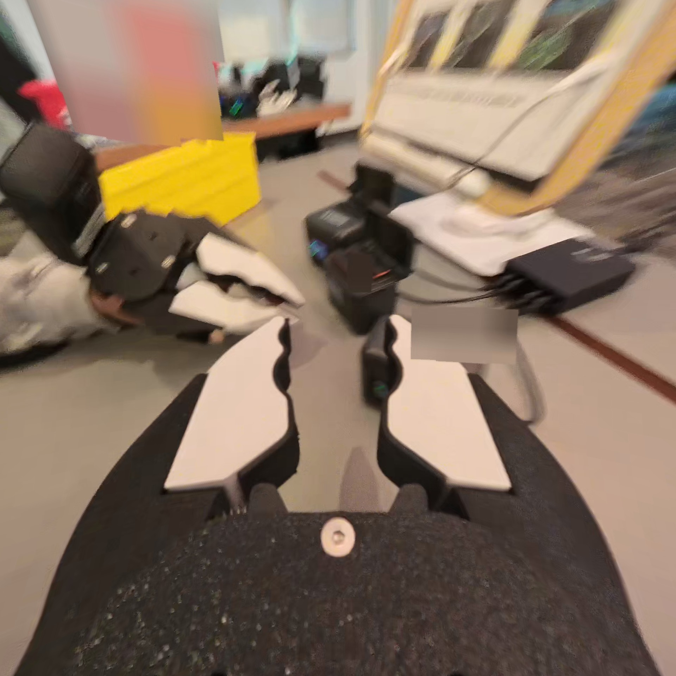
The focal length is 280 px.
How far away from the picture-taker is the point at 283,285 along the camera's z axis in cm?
23.2

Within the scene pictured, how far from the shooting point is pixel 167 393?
24.7 centimetres

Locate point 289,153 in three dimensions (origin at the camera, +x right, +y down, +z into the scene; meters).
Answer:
(-0.142, -0.547, 0.841)

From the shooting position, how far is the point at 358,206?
0.369m

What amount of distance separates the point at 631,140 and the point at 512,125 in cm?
393.9

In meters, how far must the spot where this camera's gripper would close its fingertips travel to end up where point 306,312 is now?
0.165

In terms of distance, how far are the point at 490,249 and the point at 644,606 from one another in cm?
32.2

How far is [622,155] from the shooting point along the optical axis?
7.823 feet

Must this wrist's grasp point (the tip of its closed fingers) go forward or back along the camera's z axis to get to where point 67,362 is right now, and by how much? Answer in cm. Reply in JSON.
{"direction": "forward", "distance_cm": 14.2}

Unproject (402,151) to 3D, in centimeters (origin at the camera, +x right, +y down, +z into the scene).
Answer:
(6.9, -19.7, 30.0)

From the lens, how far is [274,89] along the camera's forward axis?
2.535ft

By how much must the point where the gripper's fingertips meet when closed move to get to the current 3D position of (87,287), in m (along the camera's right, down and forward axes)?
(-0.217, -0.035, 0.102)

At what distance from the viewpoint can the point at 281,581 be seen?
0.145ft

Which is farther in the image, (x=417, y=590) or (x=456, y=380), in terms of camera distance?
(x=456, y=380)

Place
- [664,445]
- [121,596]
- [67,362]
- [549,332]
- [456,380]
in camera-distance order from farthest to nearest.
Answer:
[67,362]
[549,332]
[664,445]
[456,380]
[121,596]

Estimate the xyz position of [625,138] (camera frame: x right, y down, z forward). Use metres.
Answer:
(2.748, -1.910, 2.711)

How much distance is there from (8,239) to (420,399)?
338.5 cm

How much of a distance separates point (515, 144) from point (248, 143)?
1.367 feet

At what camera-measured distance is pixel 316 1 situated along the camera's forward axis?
3022 millimetres

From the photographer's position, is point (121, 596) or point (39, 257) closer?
point (121, 596)

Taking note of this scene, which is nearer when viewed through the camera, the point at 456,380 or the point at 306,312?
the point at 456,380

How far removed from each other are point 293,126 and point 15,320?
2.247 ft

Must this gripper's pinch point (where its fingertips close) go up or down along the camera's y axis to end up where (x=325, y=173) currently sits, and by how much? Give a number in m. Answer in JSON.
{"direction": "up", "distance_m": 0.358}

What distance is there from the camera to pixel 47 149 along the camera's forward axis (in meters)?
0.132

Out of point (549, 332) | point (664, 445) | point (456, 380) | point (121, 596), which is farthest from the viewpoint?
point (549, 332)

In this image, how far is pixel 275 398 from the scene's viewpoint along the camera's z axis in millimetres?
83

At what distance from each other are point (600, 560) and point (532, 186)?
231mm
